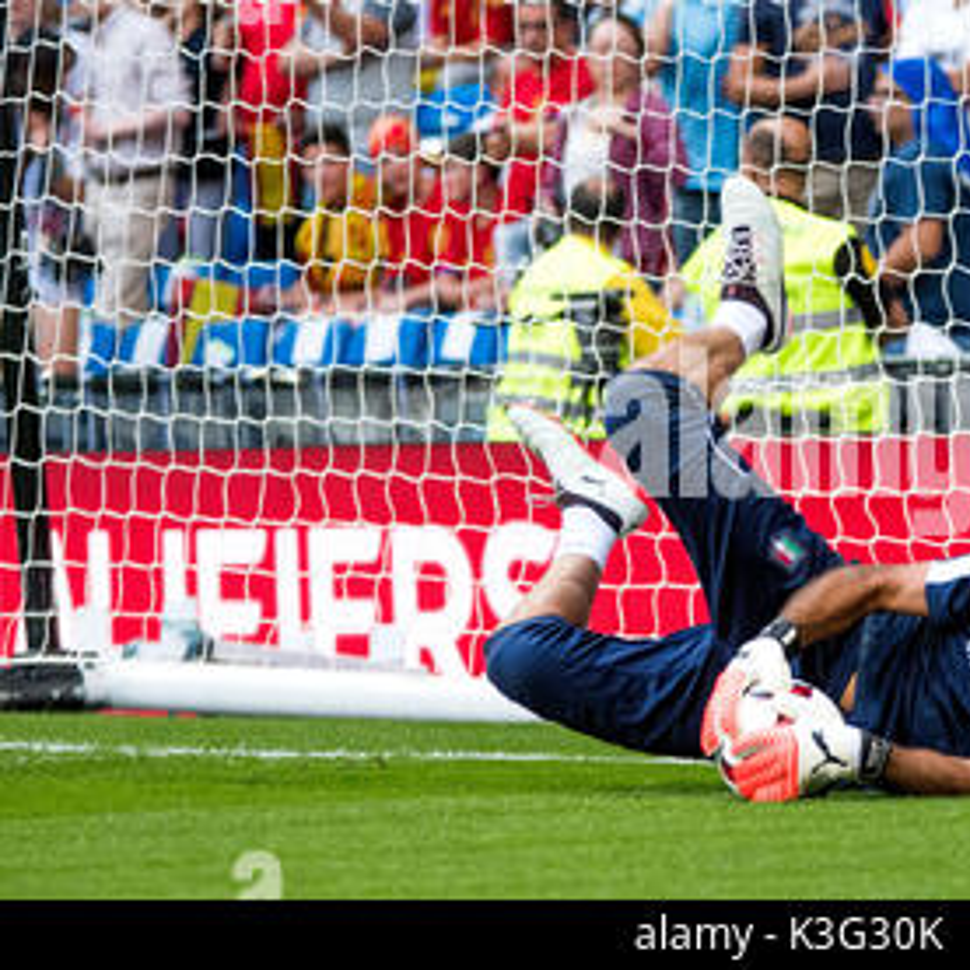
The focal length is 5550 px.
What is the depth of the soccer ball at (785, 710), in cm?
1077.7
